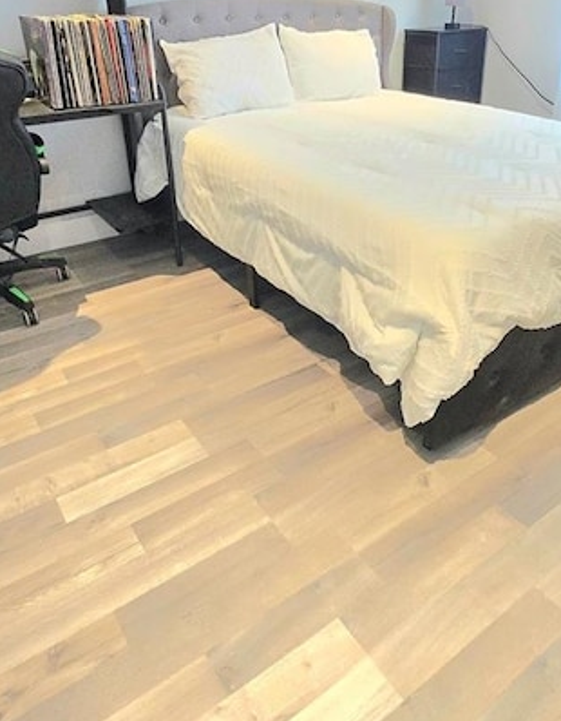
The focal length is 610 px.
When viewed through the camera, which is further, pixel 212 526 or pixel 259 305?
pixel 259 305

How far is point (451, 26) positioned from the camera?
3.73 meters

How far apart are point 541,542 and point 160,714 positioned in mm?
908

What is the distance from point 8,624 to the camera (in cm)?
139

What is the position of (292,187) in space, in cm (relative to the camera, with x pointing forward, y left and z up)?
(198, -4, 59)

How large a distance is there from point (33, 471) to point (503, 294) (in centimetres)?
135

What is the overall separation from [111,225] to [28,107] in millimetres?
811

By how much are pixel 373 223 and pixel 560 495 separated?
0.86 meters

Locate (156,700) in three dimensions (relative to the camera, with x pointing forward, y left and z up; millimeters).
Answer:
(1248, 226, -615)

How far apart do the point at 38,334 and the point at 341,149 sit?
4.41ft

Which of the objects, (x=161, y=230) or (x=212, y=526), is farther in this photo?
(x=161, y=230)

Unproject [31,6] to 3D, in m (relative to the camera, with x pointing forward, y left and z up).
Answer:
(2.62, 1.13, 1.63)

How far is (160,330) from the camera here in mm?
2354

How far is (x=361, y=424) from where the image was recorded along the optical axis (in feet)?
6.14

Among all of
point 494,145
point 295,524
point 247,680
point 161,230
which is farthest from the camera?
point 161,230

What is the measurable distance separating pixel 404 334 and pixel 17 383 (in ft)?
4.29

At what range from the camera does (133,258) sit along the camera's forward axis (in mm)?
2961

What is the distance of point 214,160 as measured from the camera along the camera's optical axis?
239 centimetres

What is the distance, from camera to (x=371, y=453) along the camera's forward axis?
1.76 m

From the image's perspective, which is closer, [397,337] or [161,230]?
[397,337]

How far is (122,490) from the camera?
1678mm

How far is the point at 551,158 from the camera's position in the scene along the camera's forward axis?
80.2 inches

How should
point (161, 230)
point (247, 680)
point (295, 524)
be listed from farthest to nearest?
point (161, 230)
point (295, 524)
point (247, 680)
